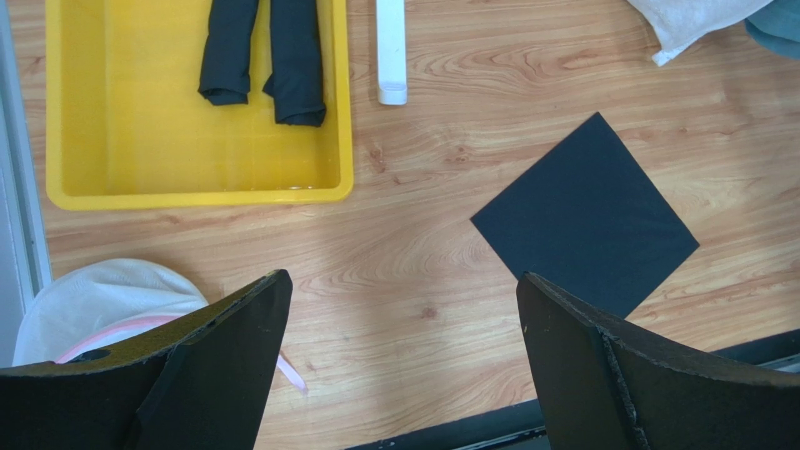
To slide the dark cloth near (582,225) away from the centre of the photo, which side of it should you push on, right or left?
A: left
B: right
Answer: A
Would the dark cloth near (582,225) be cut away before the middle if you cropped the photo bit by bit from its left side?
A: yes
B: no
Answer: B
